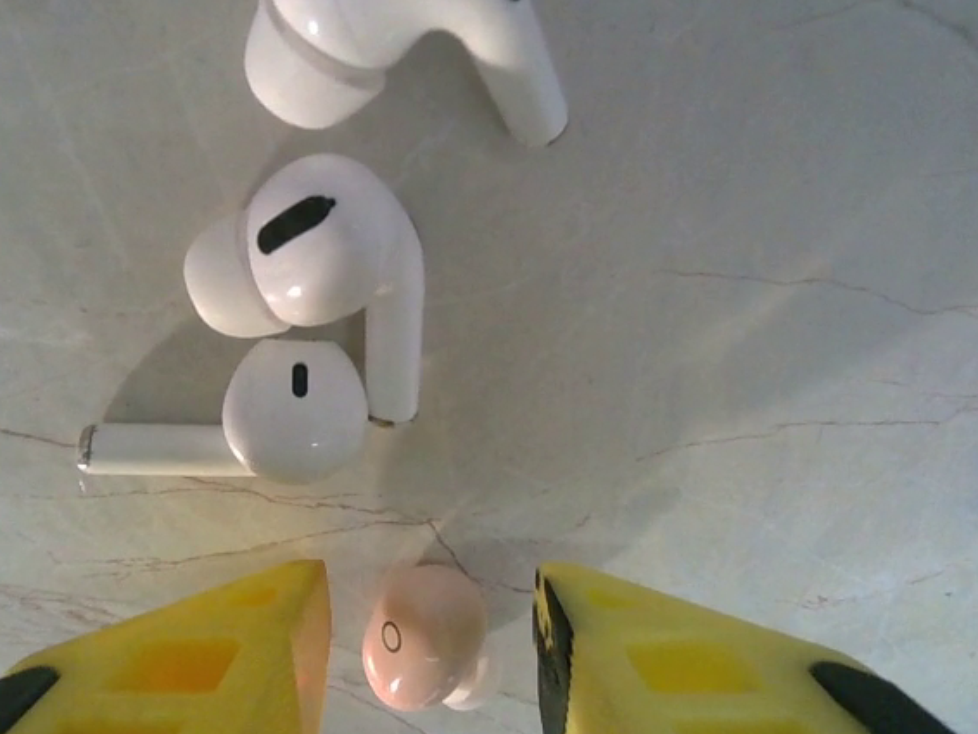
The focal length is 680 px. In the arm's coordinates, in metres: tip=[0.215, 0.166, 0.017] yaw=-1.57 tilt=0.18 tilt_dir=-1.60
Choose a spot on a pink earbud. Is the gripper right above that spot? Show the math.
Pink earbud: at (422, 643)
Where the gripper would land: (428, 577)
Error right in the image ≈ -0.002 m
Error up in the image ≈ -0.007 m
Image right, in the arm's axes = (cos(yaw), sin(yaw)) = (cos(-1.57), sin(-1.57)) = (0.001, -1.000)
Image up, in the arm's axes = (-sin(yaw), cos(yaw)) = (1.000, 0.001)
Move = error right × image right + error up × image up = -0.002 × (0.001, -1.000) + (-0.007) × (1.000, 0.001) = (-0.007, 0.002) m
New position = tip + move = (0.215, 0.166) + (-0.007, 0.002) = (0.208, 0.168) m
Distance to move = √((-0.007)² + 0.002²) = 0.007 m
Lined up (within 0.02 m)? 0.007 < 0.02, so yes
